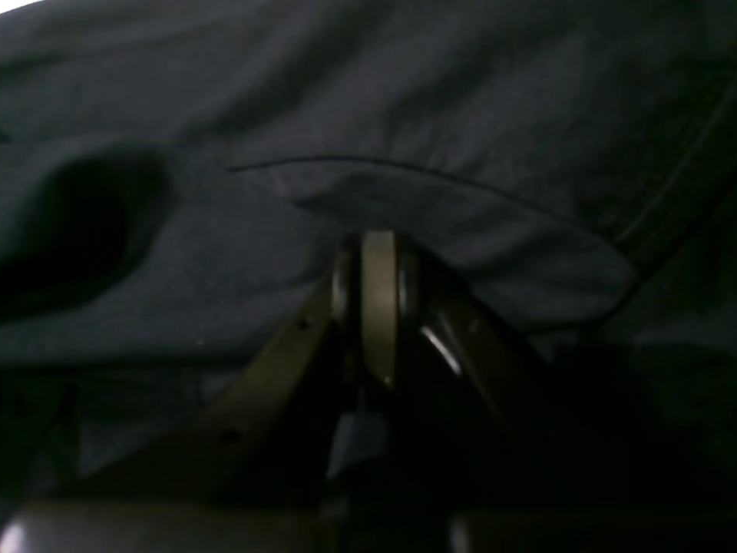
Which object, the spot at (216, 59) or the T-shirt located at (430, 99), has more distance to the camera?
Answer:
the spot at (216, 59)
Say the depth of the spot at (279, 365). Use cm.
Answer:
7.2 cm
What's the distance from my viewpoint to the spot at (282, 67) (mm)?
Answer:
132 mm
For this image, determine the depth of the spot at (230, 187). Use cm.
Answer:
13.5 cm
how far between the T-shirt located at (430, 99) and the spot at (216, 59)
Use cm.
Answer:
7.6 cm
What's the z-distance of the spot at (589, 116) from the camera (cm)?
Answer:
10.1 cm
